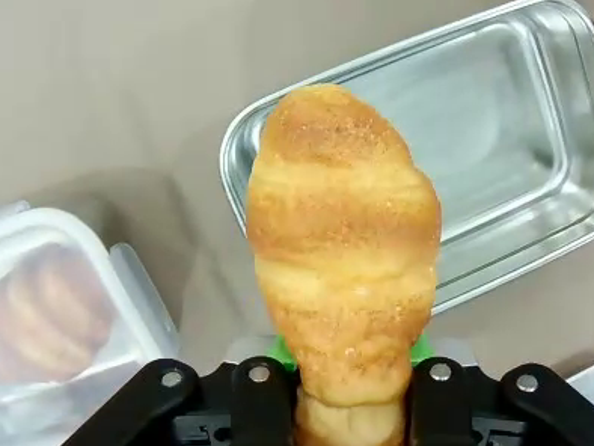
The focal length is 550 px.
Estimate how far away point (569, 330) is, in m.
0.338
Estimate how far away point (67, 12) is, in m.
0.253
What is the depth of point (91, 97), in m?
0.264
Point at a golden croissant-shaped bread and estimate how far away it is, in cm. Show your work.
Position in the image: (342, 208)
Edge pixels: (261, 286), (433, 296)
Apparent size = √((433 − 261)² + (296 − 286)²) = 172 px
Actual size ≈ 3.5 cm
Depth = focal length × actual size / apparent size = 550 × 3.5 / 172 = 11.2 cm
